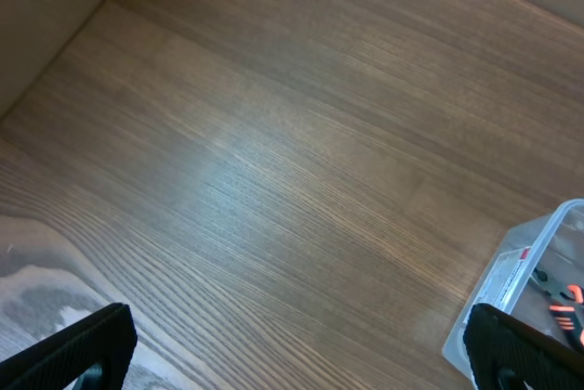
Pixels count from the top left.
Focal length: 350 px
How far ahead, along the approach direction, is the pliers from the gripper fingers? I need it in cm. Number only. 21
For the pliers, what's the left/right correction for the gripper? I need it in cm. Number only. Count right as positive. +28
